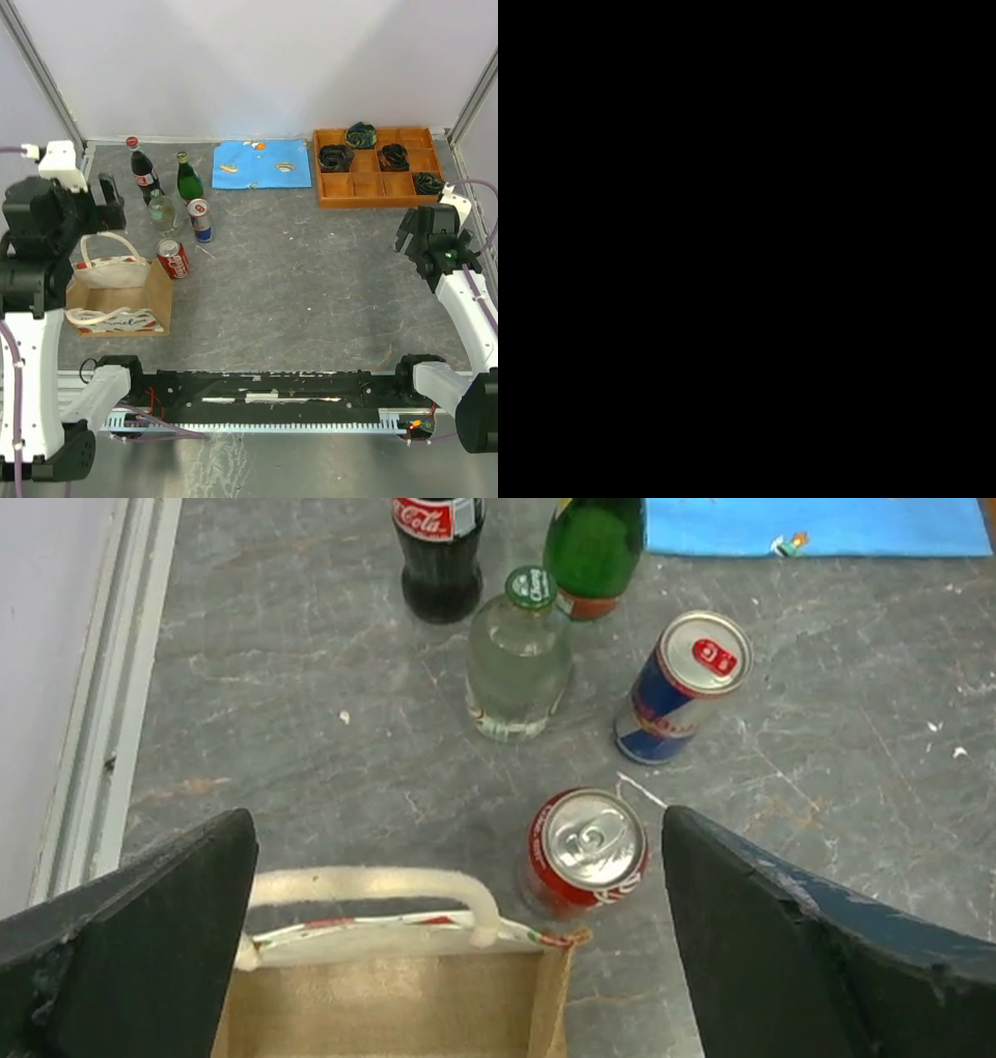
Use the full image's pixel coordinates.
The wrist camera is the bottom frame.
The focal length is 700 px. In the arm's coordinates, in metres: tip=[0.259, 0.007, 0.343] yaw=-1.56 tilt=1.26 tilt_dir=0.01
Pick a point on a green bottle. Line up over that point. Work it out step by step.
Green bottle: at (599, 519)
Spot straight below the gripper: (457, 898)
Gap right in the picture ≈ 0.090 m
Gap up in the picture ≈ 0.249 m
Picture right, in the arm's axes = (cos(yaw), sin(yaw)) = (cos(-1.56), sin(-1.56)) = (0.011, -1.000)
Picture up, in the arm's axes = (-sin(yaw), cos(yaw)) = (1.000, 0.011)
Move = gap right × picture right + gap up × picture up = 0.090 × (0.011, -1.000) + 0.249 × (1.000, 0.011) = (0.250, -0.087) m
Target = tip + move = (0.259, 0.007) + (0.250, -0.087) = (0.509, -0.080) m
Length of the move = √(0.250² + (-0.087)²) = 0.265 m
Lined up already (within 0.02 m)? 0.265 ≥ 0.02, so no
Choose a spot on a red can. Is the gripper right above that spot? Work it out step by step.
Red can: at (585, 855)
Spot straight below the gripper: (457, 898)
Gap right in the picture ≈ 0.066 m
Gap up in the picture ≈ 0.036 m
Picture right, in the arm's axes = (cos(yaw), sin(yaw)) = (cos(-1.56), sin(-1.56)) = (0.011, -1.000)
Picture up, in the arm's axes = (-sin(yaw), cos(yaw)) = (1.000, 0.011)
Move = gap right × picture right + gap up × picture up = 0.066 × (0.011, -1.000) + 0.036 × (1.000, 0.011) = (0.037, -0.066) m
Target = tip + move = (0.259, 0.007) + (0.037, -0.066) = (0.296, -0.059) m
Length of the move = √(0.037² + (-0.066)²) = 0.076 m
Lined up (within 0.02 m)? 0.076 ≥ 0.02, so no
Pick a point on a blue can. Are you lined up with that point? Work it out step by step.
Blue can: at (684, 685)
Spot straight below the gripper: (457, 898)
Gap right in the picture ≈ 0.124 m
Gap up in the picture ≈ 0.127 m
Picture right, in the arm's axes = (cos(yaw), sin(yaw)) = (cos(-1.56), sin(-1.56)) = (0.011, -1.000)
Picture up, in the arm's axes = (-sin(yaw), cos(yaw)) = (1.000, 0.011)
Move = gap right × picture right + gap up × picture up = 0.124 × (0.011, -1.000) + 0.127 × (1.000, 0.011) = (0.128, -0.123) m
Target = tip + move = (0.259, 0.007) + (0.128, -0.123) = (0.387, -0.116) m
Length of the move = √(0.128² + (-0.123)²) = 0.178 m
Lined up (within 0.02 m)? 0.178 ≥ 0.02, so no
